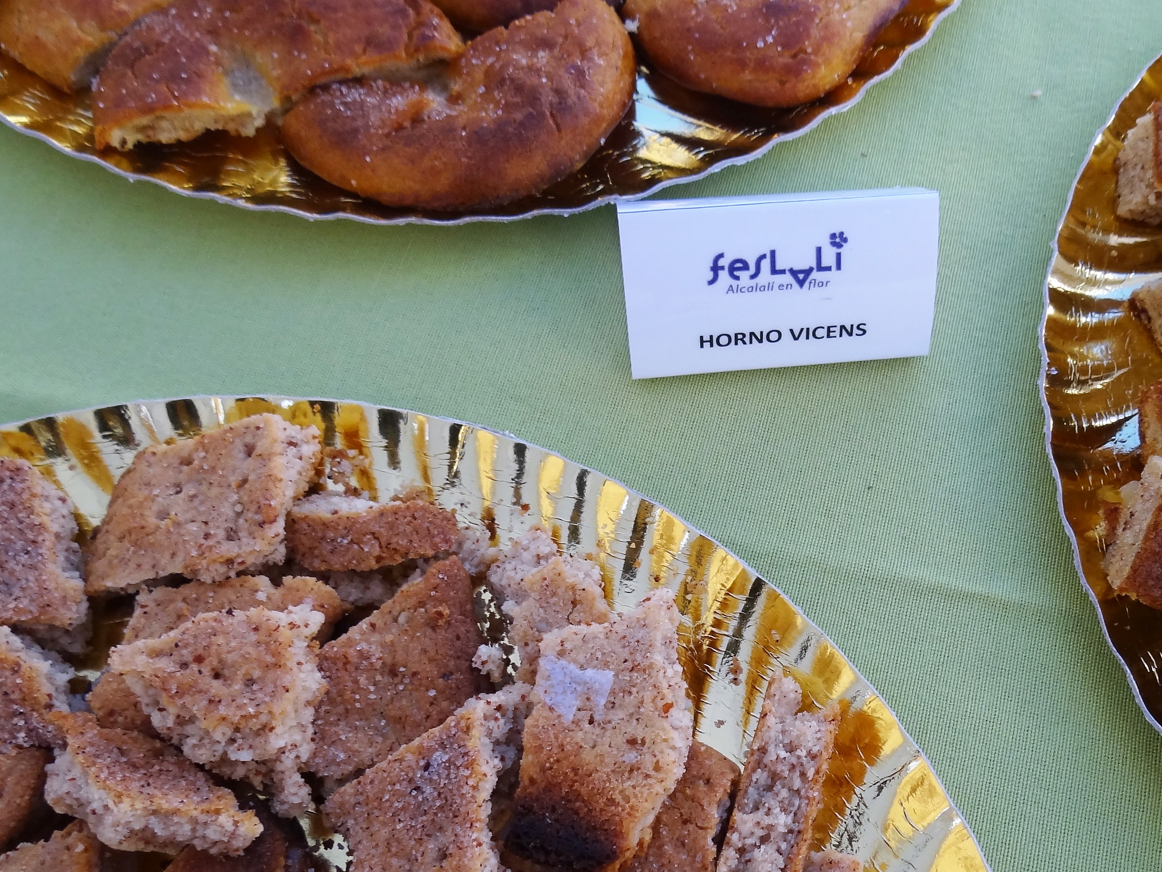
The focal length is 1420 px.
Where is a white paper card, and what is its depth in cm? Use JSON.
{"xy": [779, 278], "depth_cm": 38.1}
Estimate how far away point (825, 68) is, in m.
0.407
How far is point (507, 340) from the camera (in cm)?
41.7
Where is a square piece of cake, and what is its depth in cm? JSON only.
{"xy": [204, 505], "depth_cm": 34.4}
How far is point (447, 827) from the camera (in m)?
0.309
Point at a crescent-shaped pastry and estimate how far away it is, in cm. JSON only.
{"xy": [259, 51], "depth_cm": 40.0}
